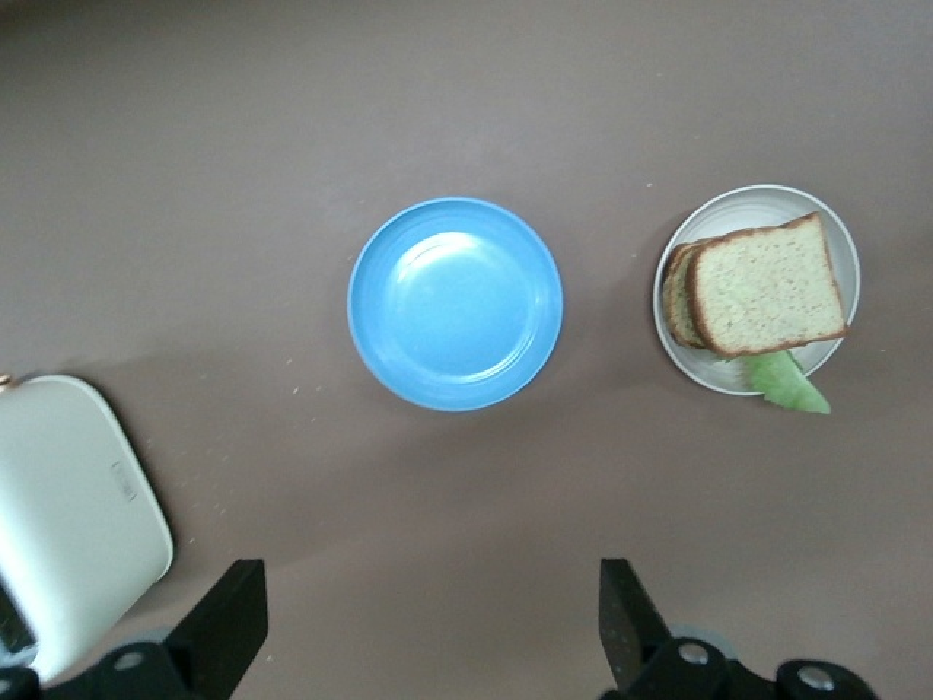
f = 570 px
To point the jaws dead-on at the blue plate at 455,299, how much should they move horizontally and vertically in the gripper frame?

0.006 meters to the left, then 0.083 meters up

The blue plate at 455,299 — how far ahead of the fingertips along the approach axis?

0.382 meters

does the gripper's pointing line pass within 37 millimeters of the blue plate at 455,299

no

